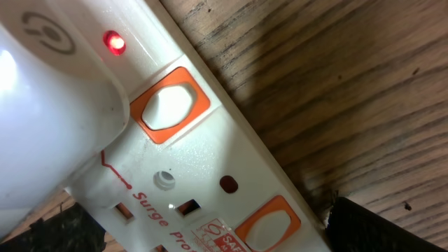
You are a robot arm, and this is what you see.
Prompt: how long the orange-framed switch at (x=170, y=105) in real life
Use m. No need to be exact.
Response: About 0.02 meters.

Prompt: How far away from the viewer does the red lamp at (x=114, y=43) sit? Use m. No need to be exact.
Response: That's 0.06 meters.

